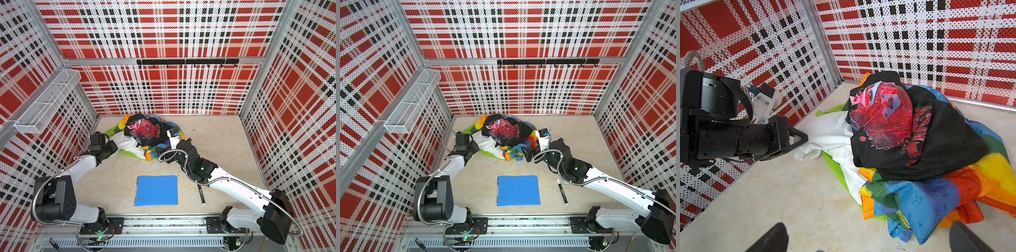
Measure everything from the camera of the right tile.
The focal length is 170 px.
Query: Does the rainbow cloth at pixel <955, 195> lie on the left-hand or right-hand side of the gripper?
Result: Right.
Query: From the tips of the fingers, how far forward along the approach axis is the rainbow cloth at pixel <955, 195>? A rough figure will do.
Result: 13 centimetres.
